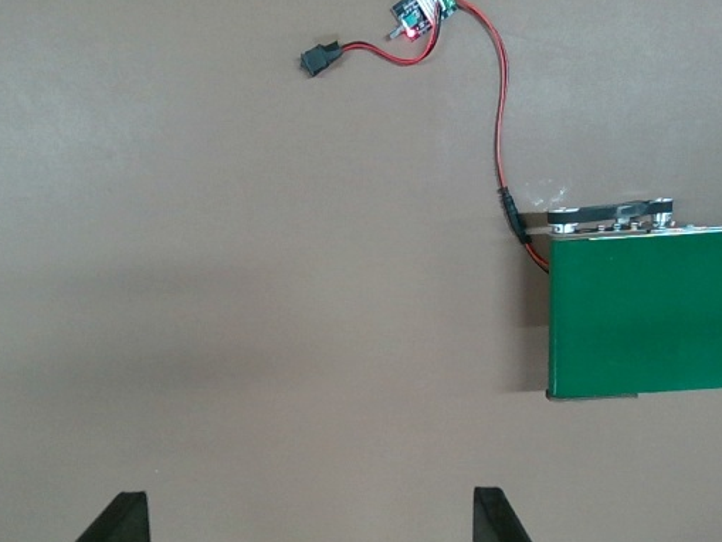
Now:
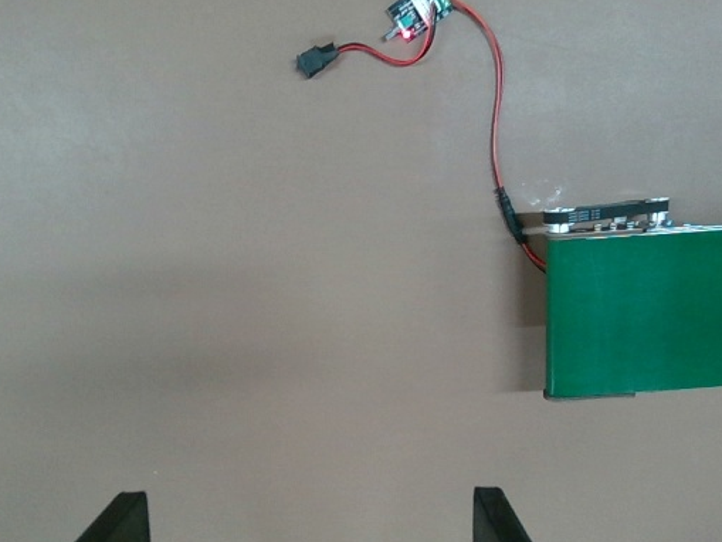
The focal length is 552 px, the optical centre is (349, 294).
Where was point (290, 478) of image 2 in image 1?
[291, 478]
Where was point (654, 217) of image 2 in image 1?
[658, 218]
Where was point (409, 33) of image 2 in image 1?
[413, 32]
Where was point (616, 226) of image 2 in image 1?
[620, 226]
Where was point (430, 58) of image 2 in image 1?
[434, 57]
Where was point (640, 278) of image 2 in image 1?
[644, 279]
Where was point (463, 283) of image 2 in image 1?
[465, 282]
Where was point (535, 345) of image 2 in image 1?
[537, 345]
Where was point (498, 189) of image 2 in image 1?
[502, 189]
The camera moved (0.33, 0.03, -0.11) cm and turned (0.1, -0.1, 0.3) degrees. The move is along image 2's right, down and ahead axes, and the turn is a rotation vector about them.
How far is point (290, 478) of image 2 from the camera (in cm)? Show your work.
Match in image 1: (291, 478)
Lens distortion: small
Without the rotation = (291, 478) rotated by (-0.1, 0.1, -0.3) degrees = (293, 479)
Shift in x = 293 - 290 = 3 px, too small to triangulate
Depth by eye ≈ 61.6 cm
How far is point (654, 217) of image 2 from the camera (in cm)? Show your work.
Match in image 1: (658, 218)
Lens distortion: small
Without the rotation = (658, 218) rotated by (-0.1, 0.1, -0.3) degrees = (659, 217)
Shift in x = 659 - 654 = 5 px, too small to triangulate
Depth by eye ≈ 50.1 cm
